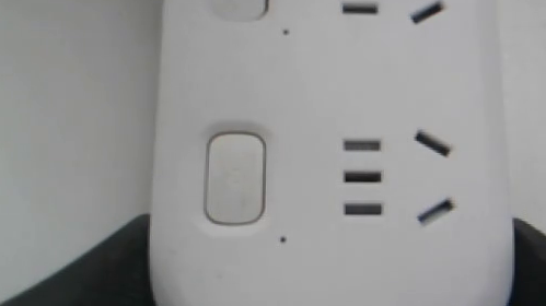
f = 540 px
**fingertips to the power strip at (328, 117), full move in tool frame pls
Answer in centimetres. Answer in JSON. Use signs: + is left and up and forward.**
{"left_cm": 0.1, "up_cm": 4.1, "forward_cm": -1.0}

